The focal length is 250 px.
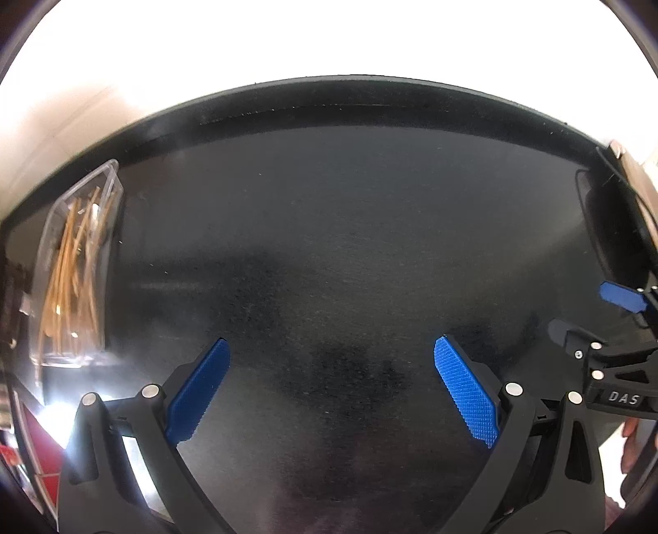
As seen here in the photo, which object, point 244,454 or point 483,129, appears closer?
point 244,454

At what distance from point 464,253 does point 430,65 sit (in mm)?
293

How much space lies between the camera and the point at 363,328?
22.7 centimetres

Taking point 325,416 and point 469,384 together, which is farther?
point 325,416

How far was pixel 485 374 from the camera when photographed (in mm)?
77

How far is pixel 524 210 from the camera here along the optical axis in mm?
268

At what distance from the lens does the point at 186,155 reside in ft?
1.029

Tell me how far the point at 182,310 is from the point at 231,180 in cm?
16.9

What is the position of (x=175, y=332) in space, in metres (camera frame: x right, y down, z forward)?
(-0.156, 0.066, 0.227)

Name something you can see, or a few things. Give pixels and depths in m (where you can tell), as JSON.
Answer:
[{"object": "clear plastic box", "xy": [76, 263]}, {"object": "black countertop", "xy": [329, 230], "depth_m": 0.261}]

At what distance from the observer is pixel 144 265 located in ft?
0.835

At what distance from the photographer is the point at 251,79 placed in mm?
286

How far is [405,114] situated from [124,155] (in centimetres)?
50.6

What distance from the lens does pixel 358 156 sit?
11.64 inches

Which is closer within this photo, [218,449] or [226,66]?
[218,449]

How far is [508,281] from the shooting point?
23.6cm

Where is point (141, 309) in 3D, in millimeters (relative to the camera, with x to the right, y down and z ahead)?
(-214, 46, 236)

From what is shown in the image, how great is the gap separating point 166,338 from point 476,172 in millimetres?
436
